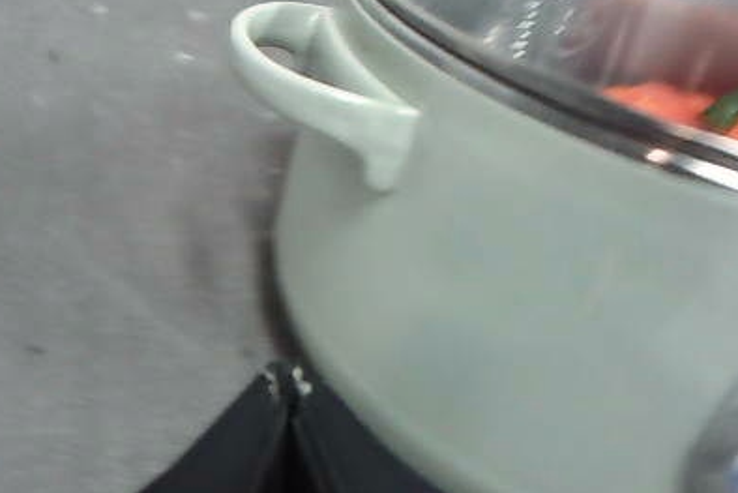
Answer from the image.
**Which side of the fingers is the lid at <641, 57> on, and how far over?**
right by 14.8 cm

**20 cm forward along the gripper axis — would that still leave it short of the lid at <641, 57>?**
yes

